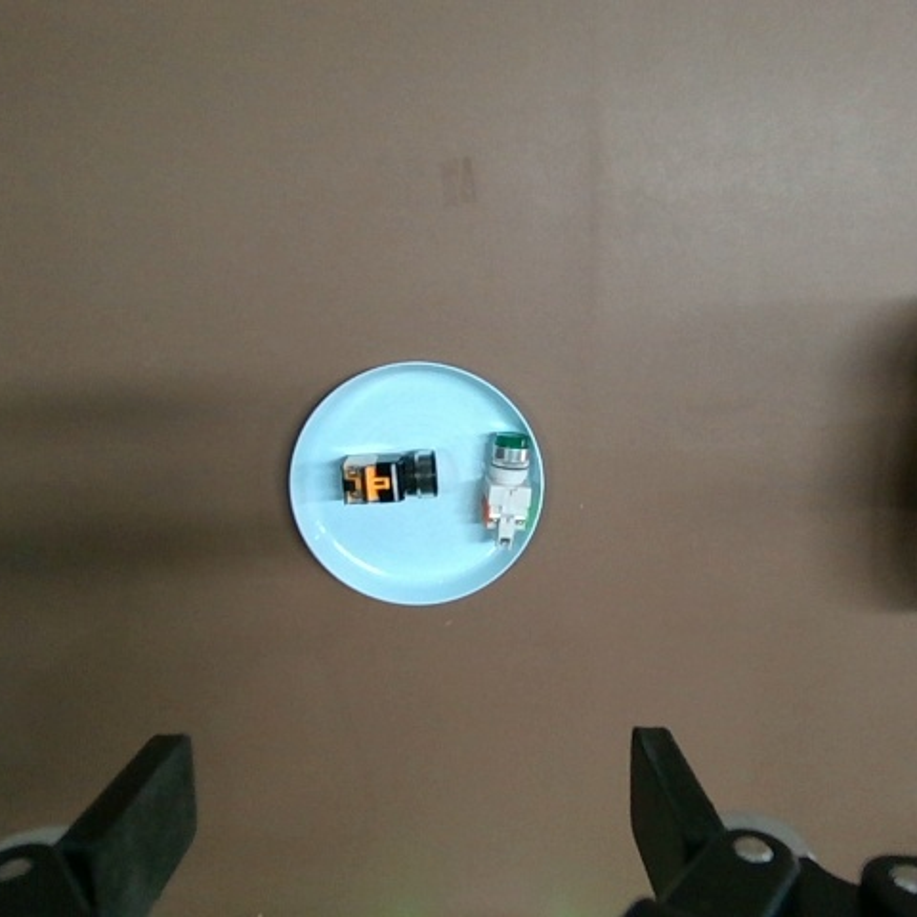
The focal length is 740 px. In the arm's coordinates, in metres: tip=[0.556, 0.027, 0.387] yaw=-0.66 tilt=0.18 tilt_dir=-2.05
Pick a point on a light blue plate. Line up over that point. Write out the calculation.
Light blue plate: pixel (423, 549)
Where the gripper would land: (431, 408)
Gap right in the image ≈ -0.010 m
Gap up in the image ≈ -0.109 m
Image right, in the arm's axes = (cos(yaw), sin(yaw)) = (cos(-0.66), sin(-0.66)) = (0.790, -0.613)
Image up, in the arm's axes = (-sin(yaw), cos(yaw)) = (0.613, 0.790)
Move = gap right × image right + gap up × image up = -0.010 × (0.790, -0.613) + (-0.109) × (0.613, 0.790) = (-0.075, -0.080) m
Target = tip + move = (0.556, 0.027) + (-0.075, -0.080) = (0.481, -0.053) m
Distance to move = √((-0.075)² + (-0.080)²) = 0.110 m
Lined up before the move (within 0.02 m)? 0.110 ≥ 0.02, so no
